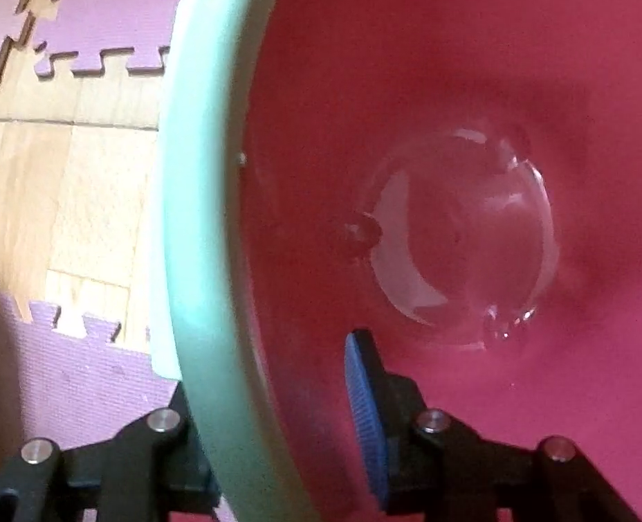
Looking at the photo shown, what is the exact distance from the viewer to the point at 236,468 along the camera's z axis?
0.206 feet

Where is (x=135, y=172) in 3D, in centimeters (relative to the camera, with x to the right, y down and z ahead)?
(-14.3, -6.7, 30.1)

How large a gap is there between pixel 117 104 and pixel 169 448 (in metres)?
0.310

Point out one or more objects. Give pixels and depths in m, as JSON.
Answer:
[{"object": "red bin", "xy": [553, 49], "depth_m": 0.158}]

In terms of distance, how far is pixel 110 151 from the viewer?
0.301m

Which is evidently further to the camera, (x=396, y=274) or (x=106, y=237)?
(x=106, y=237)

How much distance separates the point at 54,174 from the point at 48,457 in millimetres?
315

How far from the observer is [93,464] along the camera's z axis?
0.219 ft

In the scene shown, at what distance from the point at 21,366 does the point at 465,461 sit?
1.245ft

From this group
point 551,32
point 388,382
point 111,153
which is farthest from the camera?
point 111,153

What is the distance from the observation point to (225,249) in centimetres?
6.3

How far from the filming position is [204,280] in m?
0.062

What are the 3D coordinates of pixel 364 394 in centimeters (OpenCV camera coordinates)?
(1.0, 3.0, 9.2)

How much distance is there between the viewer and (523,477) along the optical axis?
6.8 cm

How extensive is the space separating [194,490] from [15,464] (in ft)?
0.115

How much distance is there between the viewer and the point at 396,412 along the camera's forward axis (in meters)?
0.085

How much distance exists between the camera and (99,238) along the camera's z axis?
0.303m

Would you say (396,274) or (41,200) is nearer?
(396,274)
